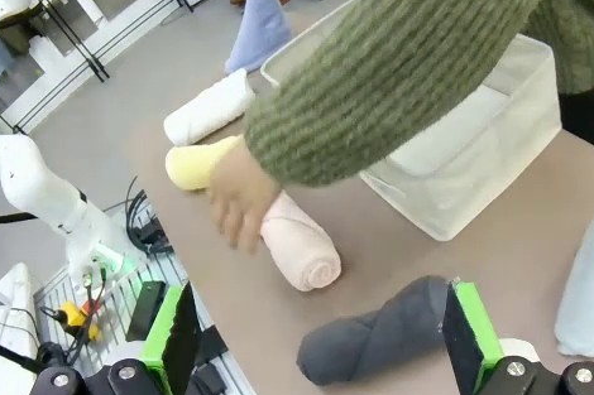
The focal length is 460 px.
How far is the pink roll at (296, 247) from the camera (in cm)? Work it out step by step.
Physical size ≈ 8.1 cm
Edge pixels: (277, 267), (318, 226)
Size in the image = √((318 - 277)² + (267 - 226)²) = 58 px
Depth = focal length × physical size / size in the image = 460 × 8.1 / 58 = 64.2 cm
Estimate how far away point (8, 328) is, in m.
0.977
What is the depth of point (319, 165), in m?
0.396
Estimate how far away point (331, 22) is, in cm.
85.8
